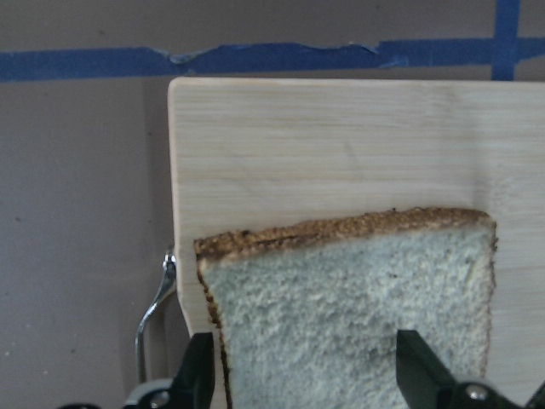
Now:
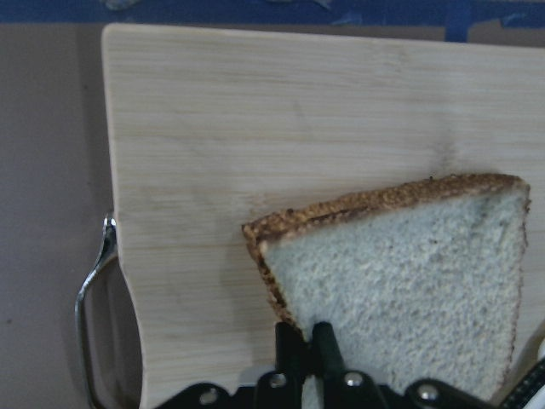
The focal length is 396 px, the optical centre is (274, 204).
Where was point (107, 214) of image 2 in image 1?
[168, 250]
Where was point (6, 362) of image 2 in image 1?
[69, 390]
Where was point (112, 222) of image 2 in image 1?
[173, 259]
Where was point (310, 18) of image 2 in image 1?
[358, 63]
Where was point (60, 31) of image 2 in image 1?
[129, 84]
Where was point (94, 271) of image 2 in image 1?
[154, 304]
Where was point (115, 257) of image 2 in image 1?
[174, 291]
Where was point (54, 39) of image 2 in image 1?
[123, 91]
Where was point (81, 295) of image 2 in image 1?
[141, 327]
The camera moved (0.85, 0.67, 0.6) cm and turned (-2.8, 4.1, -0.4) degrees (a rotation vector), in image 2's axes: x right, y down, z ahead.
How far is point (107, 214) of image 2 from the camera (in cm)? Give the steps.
Same point in image 1: (168, 250)
Lens distortion: small
Corrected for the turn = (168, 250) rotated by (2.8, -4.1, 0.4) degrees = (137, 230)
Parallax in x = 137 - 107 = 30 px
Pixels from centre = 137 - 274 = -137 px
Depth = (focal length · move right - pixels from centre · move ahead) / parallax = (396 · 0.85 - (-137) · 0.6) / 30 = (336.6 - (-82.2)) / 30 = 418.8 / 30 = 14.0 cm
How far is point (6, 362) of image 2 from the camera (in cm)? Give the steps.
Same point in image 1: (69, 390)
Lens distortion: small
Corrected for the turn = (69, 390) rotated by (2.8, -4.1, 0.4) degrees = (35, 372)
Parallax in x = 35 - 6 = 29 px
Pixels from centre = 35 - 274 = -239 px
Depth = (focal length · move right - pixels from centre · move ahead) / parallax = (396 · 0.85 - (-239) · 0.6) / 29 = (336.6 - (-143.4)) / 29 = 480 / 29 = 16.6 cm
